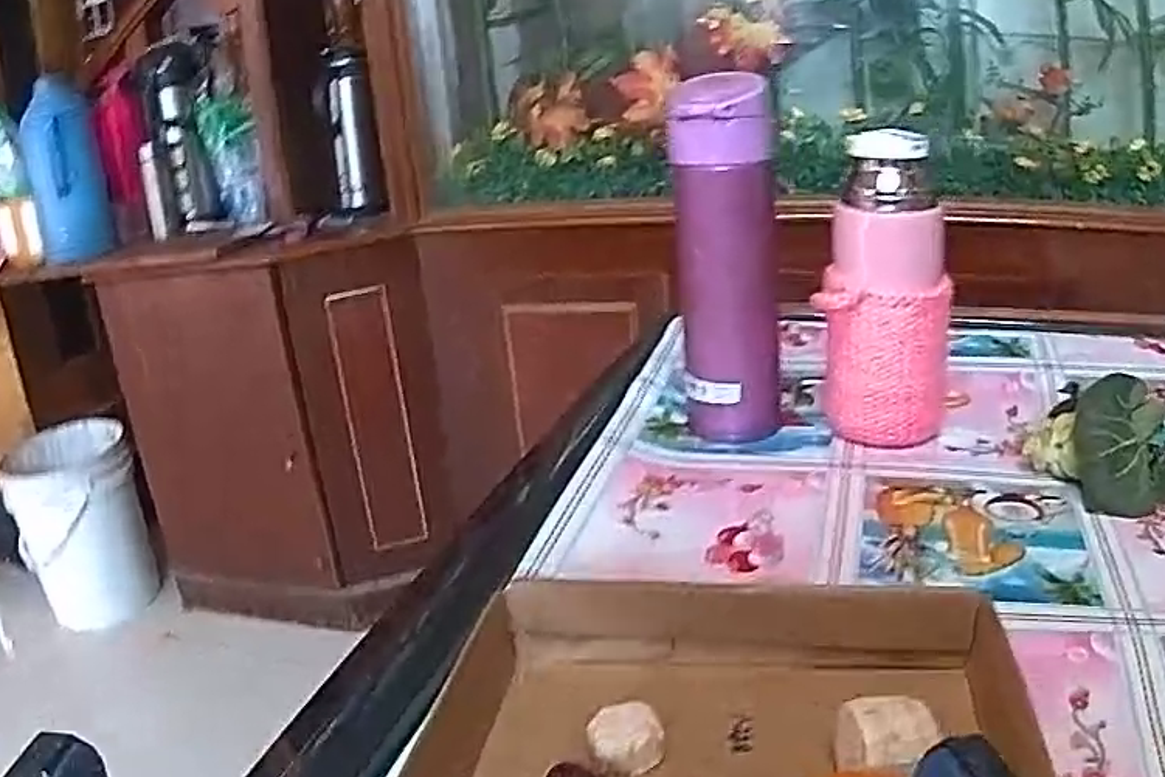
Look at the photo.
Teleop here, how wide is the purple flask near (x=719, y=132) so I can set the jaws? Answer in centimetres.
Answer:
A gripper closing on the purple flask near (x=719, y=132) needs an opening of about 5.8 cm.
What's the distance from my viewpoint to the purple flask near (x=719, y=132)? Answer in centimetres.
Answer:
The camera sees the purple flask near (x=719, y=132) at a depth of 51.5 cm.
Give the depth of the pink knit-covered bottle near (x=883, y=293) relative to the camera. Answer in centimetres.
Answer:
Seen from the camera, the pink knit-covered bottle near (x=883, y=293) lies at a depth of 51.3 cm.
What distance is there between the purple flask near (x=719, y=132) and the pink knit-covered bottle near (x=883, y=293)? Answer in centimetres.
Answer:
As the crow flies, the purple flask near (x=719, y=132) to the pink knit-covered bottle near (x=883, y=293) is 13.2 cm.
